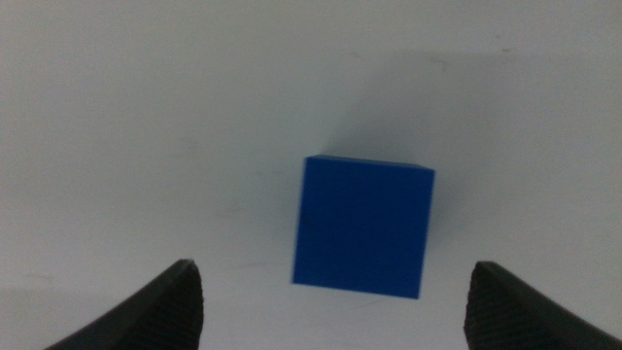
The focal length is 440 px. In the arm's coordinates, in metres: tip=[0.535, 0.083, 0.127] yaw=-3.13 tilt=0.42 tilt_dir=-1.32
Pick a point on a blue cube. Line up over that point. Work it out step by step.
Blue cube: pixel (363, 226)
Where the gripper would land: (338, 270)
Error right in the picture: about 0.009 m
Error up in the picture: about 0.017 m
Picture right, in the arm's axes = (cos(yaw), sin(yaw)) = (cos(-3.13), sin(-3.13)) = (-1.000, -0.012)
Picture up, in the arm's axes = (-sin(yaw), cos(yaw)) = (0.012, -1.000)
Move = error right * picture right + error up * picture up = 0.009 * (-1.000, -0.012) + 0.017 * (0.012, -1.000) = (-0.009, -0.017) m
Target = tip + move = (0.535, 0.083) + (-0.009, -0.017) = (0.526, 0.066) m
Distance to move = sqrt((-0.009)^2 + (-0.017)^2) = 0.019 m
Lined up before moving (within 0.02 m)? 0.019 < 0.02, so yes
